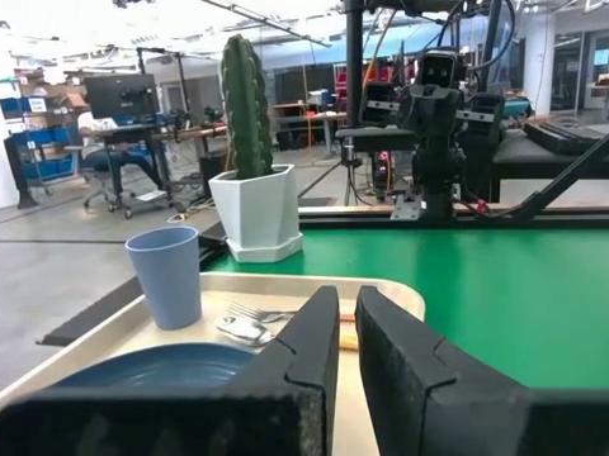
- From where the camera sits, does the spot at x=336, y=240 lie nearer than the spot at x=284, y=371?
- no
- camera to the spot at x=553, y=431 distance pls
- approx. 35 millimeters
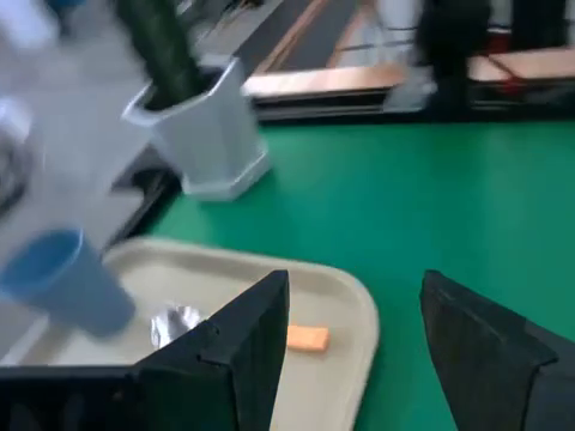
- From where the camera sits, does the spot at x=243, y=362 lie nearer than the spot at x=557, y=295?
- yes
- camera to the spot at x=554, y=135 distance pls
- approx. 411 millimeters
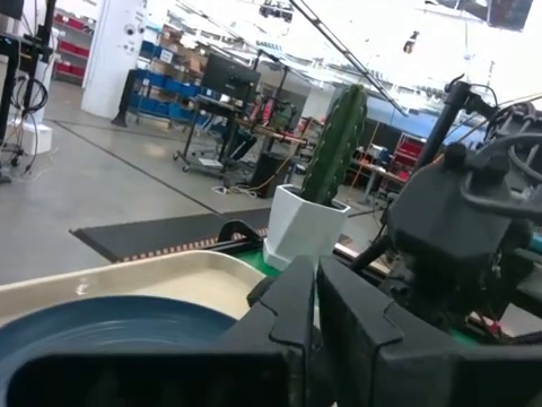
- From where the camera sits, does the spot at x=229, y=43 lie nearer than the spot at x=431, y=339?
- no
- camera to the spot at x=331, y=301 distance pls
- approx. 84 millimeters
